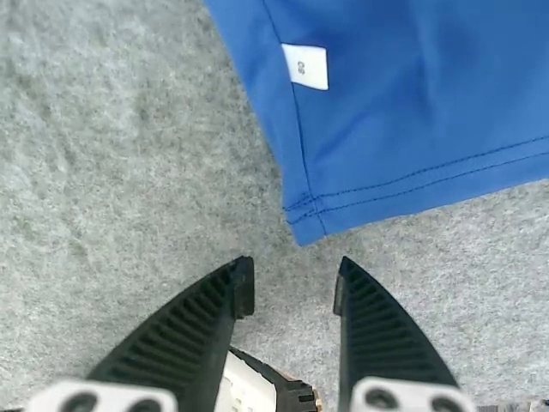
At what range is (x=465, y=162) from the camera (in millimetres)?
156

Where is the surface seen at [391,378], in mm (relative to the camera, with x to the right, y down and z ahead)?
(25, 36, 81)

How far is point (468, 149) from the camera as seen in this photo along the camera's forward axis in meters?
0.154

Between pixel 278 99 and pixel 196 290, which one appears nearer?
pixel 196 290

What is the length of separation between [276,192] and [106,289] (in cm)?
12.0

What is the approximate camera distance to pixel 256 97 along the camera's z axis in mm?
146

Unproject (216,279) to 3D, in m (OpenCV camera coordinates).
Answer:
(-0.017, 0.024, 0.120)

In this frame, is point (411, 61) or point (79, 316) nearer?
point (411, 61)

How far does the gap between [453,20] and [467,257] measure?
0.122 metres

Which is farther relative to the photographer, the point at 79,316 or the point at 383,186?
the point at 79,316

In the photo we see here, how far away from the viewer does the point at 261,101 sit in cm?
14.6

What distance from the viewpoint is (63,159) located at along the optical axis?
0.191 metres

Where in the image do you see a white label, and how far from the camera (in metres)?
[305,65], 0.134 metres

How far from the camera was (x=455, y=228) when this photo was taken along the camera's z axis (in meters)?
0.196

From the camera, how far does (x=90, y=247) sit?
0.708 ft

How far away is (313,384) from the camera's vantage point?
255mm

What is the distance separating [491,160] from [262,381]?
18.2 centimetres

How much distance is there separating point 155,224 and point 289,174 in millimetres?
87
